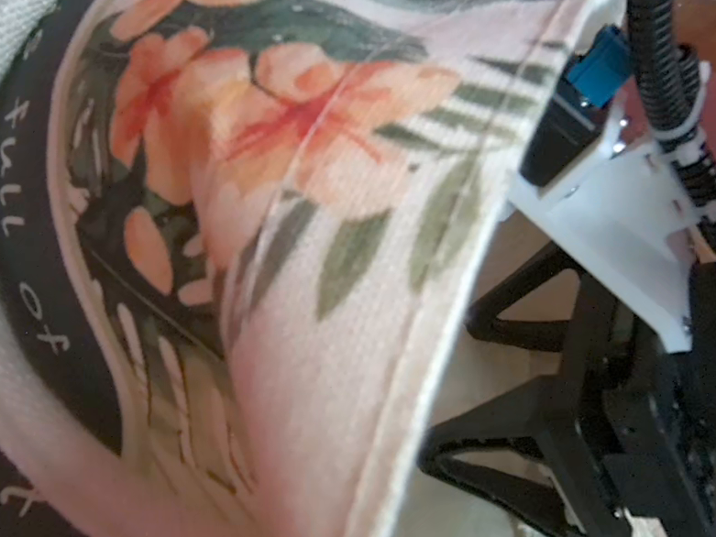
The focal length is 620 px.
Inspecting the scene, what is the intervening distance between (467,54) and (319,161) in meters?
0.032

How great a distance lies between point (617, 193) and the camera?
16.1cm

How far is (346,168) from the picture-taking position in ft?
0.325

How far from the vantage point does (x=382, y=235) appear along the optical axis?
0.093 meters

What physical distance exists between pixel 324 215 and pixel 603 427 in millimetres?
134

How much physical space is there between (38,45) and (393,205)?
131mm

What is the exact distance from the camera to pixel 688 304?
0.182 m

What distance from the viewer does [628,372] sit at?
0.186 metres

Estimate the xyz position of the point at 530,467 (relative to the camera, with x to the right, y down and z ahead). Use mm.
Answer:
(62, 67, 229)

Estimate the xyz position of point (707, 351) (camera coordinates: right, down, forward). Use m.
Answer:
(0.098, 0.022, 0.180)

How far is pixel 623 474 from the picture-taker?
19.1cm

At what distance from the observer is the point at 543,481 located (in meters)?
0.227

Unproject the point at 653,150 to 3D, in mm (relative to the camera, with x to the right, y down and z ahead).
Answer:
(74, -28, 160)

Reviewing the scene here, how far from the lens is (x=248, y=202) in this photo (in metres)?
0.102

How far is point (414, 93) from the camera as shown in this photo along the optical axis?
0.104 meters
